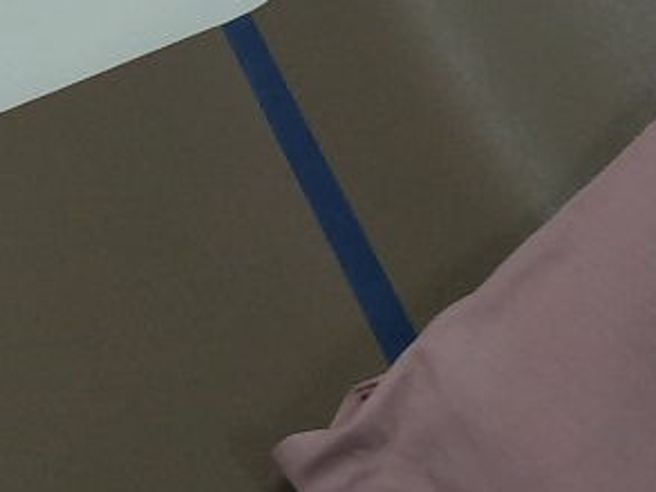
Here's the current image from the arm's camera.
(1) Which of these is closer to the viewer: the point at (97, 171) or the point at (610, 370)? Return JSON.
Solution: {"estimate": "point at (610, 370)"}
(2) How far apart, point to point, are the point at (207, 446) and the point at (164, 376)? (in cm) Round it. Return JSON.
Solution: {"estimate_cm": 2}
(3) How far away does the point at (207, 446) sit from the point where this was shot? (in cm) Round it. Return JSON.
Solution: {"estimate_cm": 27}
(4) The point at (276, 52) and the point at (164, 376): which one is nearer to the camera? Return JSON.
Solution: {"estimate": "point at (164, 376)"}
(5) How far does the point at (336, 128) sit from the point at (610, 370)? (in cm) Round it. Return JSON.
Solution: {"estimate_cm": 10}
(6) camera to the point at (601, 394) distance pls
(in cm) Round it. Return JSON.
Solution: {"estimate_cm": 26}
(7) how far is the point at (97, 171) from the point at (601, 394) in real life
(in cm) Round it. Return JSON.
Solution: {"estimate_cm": 16}
